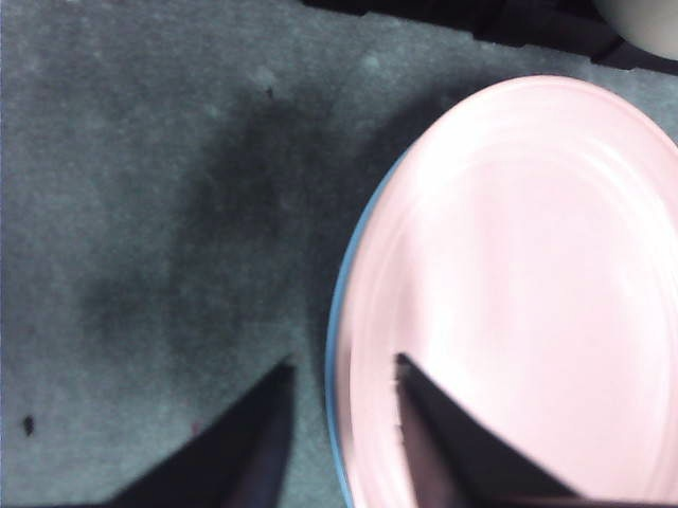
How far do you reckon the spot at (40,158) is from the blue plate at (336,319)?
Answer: 3.8 in
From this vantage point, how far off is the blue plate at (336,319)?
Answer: 5.4 in
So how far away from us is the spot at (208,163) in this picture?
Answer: 6.1 in
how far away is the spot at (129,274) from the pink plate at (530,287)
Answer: 5.8 in
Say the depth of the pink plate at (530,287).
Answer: 7.7 in
